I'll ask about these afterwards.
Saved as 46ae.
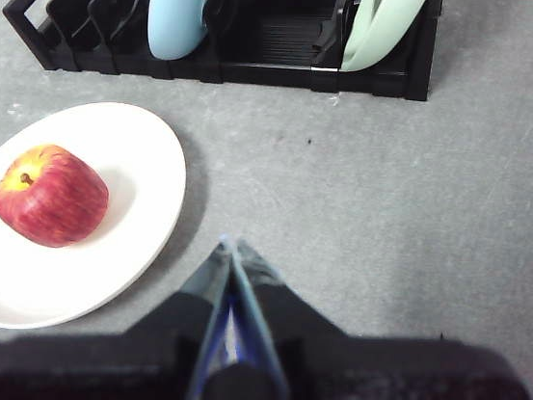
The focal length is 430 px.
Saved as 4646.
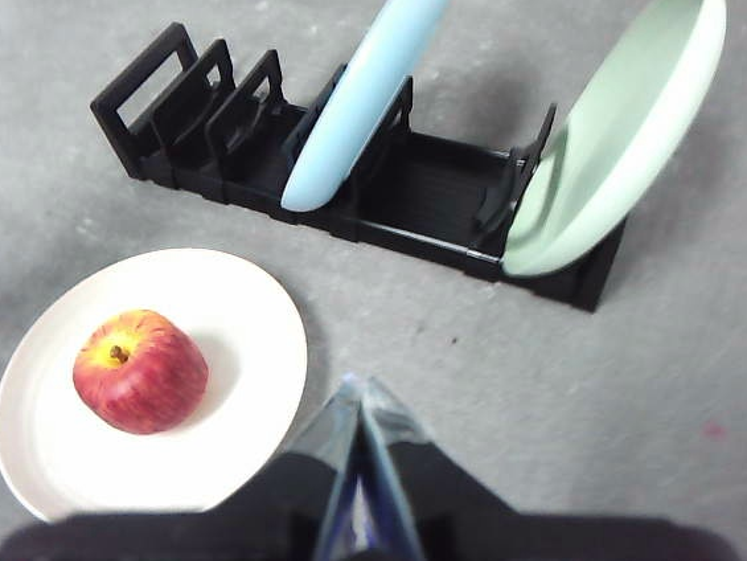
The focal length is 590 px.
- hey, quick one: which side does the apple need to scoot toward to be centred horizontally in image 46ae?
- Right.
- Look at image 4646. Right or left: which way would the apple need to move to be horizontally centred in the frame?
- Right.
